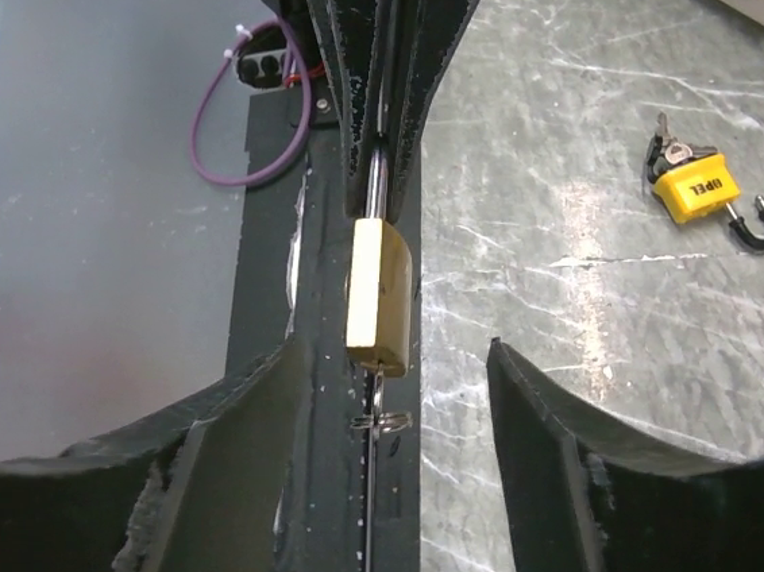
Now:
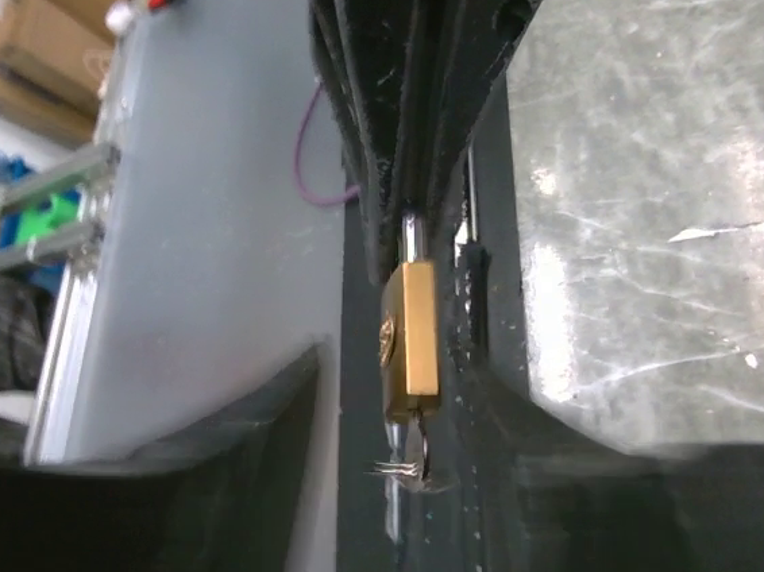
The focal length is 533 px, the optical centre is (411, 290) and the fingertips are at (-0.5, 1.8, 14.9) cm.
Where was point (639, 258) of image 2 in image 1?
[525, 277]
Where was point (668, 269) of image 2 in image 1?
[549, 289]
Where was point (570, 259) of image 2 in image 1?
[466, 271]
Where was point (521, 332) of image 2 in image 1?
[416, 333]
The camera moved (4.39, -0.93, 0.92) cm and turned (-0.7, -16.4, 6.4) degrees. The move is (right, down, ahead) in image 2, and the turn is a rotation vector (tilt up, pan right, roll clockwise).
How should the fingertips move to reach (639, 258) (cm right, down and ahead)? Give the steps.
Same point in image 1: (525, 277)
Lens distortion: small
With the camera's turn undone = (525, 277) rotated by (0.7, 16.4, -6.4) degrees = (697, 245)
Parallax in x = 697 - 639 = 58 px
Pixels from centre = 697 - 411 = 286 px
Depth = (focal length * move right - pixels from centre * move ahead) / parallax = (533 * 4.39 - 286 * 0.92) / 58 = (2339.87 - 263.12) / 58 = 2076.75 / 58 = 35.8 cm
Right of the camera = (x - centre x) * depth / focal length = (639 - 411) * 35.8 / 533 = 15.3 cm
Down from the camera = (y - centre y) * depth / focal length = (258 - 290) * 35.8 / 533 = -2.1 cm
Offset = (right, down, depth) - fingertips = (15.3, -2.1, 35.8) - (-0.5, 1.8, 14.9) = (15.8, -3.9, 20.9) cm
Between the fingers? no
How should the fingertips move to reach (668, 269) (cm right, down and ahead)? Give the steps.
Same point in image 1: (549, 289)
Lens distortion: small
With the camera's turn undone = (549, 289) rotated by (0.7, 16.4, -6.4) degrees = (728, 255)
Parallax in x = 728 - 668 = 60 px
Pixels from centre = 728 - 411 = 317 px
Depth = (focal length * move right - pixels from centre * move ahead) / parallax = (533 * 4.39 - 317 * 0.92) / 60 = (2339.87 - 291.64) / 60 = 2048.23 / 60 = 34.1 cm
Right of the camera: about 16.7 cm
Down from the camera: about -1.4 cm
Offset = (right, down, depth) - fingertips = (16.7, -1.4, 34.1) - (-0.5, 1.8, 14.9) = (17.2, -3.2, 19.2) cm
Between the fingers? no
